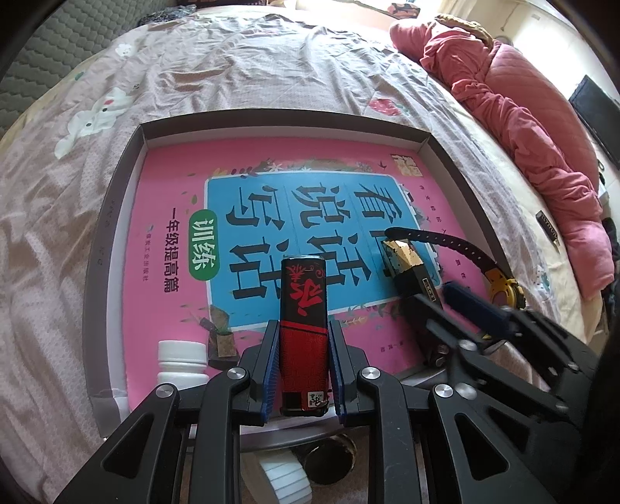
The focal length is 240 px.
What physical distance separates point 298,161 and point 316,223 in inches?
2.57

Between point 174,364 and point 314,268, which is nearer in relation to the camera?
point 174,364

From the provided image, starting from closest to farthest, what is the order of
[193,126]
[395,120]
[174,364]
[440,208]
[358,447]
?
1. [174,364]
2. [358,447]
3. [193,126]
4. [440,208]
5. [395,120]

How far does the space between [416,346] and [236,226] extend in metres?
0.145

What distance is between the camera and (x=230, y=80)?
0.804 feet

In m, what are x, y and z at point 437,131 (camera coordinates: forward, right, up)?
(0.304, 0.216, 0.220)

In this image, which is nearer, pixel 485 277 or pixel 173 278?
pixel 173 278

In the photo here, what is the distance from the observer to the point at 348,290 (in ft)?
0.488

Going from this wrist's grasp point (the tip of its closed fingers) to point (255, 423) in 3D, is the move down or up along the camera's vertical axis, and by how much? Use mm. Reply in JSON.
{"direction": "down", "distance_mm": 18}

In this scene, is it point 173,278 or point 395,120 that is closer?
point 173,278

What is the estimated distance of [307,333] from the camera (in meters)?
0.108

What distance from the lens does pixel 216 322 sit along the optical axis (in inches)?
4.89

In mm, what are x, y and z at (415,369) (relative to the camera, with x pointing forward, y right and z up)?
(136, 72, -68)

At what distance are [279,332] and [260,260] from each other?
0.169ft

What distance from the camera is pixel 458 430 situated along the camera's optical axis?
4.7cm

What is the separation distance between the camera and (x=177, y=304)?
0.123 metres

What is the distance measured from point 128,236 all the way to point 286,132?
16.0cm

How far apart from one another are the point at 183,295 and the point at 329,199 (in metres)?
0.123

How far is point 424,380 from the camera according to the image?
0.120 meters

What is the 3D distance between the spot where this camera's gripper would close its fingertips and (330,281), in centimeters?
3.4

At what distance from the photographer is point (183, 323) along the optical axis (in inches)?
4.70

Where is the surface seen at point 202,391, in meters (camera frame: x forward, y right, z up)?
(0.073, -0.038, -0.046)

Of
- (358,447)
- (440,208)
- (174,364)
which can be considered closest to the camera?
(174,364)

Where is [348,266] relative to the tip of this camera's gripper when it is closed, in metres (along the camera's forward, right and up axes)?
(0.025, 0.028, 0.034)

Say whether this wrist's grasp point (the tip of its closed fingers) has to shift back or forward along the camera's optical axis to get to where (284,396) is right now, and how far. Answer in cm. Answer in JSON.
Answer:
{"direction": "back", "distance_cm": 3.0}

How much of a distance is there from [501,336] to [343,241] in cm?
12.5

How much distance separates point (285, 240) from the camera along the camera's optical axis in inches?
6.08
